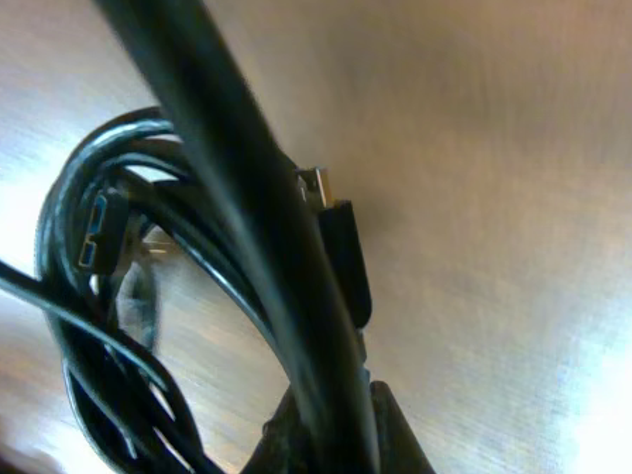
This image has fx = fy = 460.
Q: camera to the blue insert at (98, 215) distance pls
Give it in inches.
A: 5.2 inches.
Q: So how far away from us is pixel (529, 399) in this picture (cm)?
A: 15.7 centimeters.
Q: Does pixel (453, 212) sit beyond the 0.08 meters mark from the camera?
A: Yes.
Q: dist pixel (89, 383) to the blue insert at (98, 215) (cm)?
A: 5.0 centimeters.
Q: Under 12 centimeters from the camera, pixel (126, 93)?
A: No.
